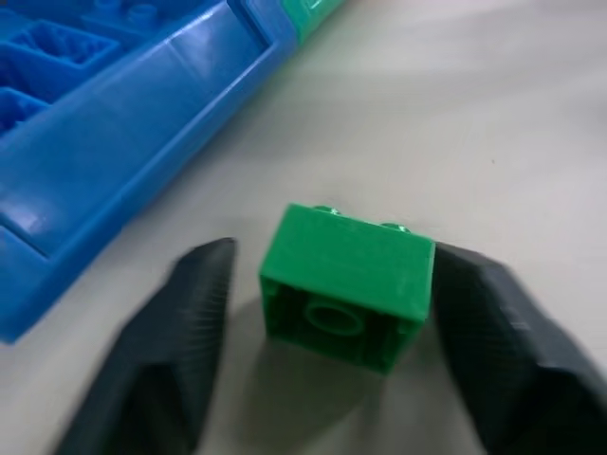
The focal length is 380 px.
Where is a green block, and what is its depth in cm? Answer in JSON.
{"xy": [346, 282], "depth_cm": 7.4}
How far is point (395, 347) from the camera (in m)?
0.083
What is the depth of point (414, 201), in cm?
11.9
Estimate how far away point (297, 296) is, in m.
0.094
